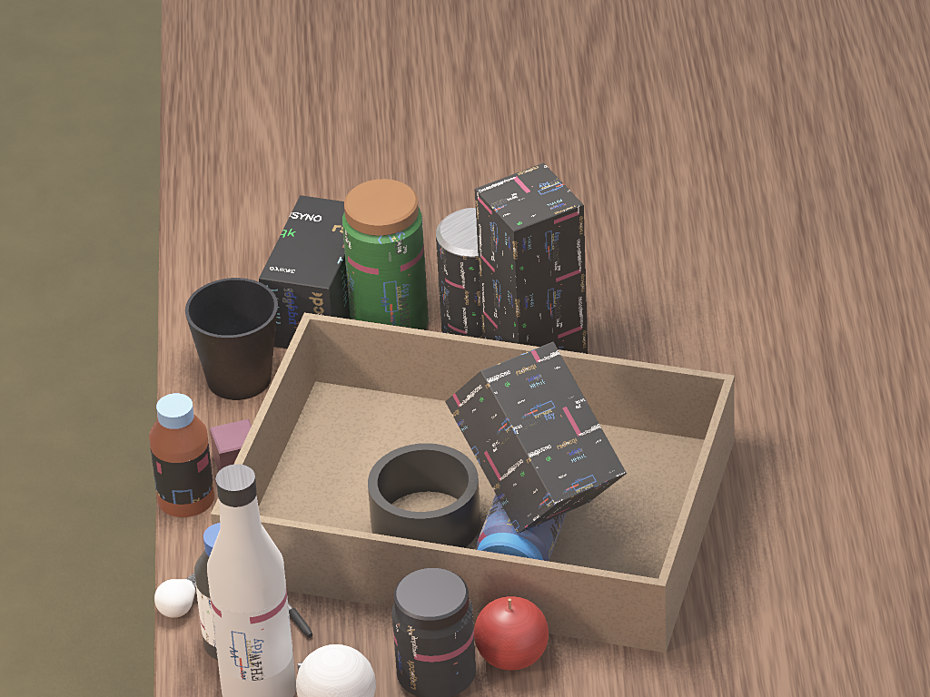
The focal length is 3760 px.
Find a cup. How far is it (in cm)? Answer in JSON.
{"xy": [234, 335], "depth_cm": 322.7}
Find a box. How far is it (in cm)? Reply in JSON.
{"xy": [532, 260], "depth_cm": 317.1}
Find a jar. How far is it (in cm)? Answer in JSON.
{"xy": [433, 633], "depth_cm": 295.1}
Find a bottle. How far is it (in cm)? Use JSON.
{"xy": [181, 458], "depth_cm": 313.4}
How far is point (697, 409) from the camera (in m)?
3.199
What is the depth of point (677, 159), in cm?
352.0
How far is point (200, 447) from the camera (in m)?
3.138
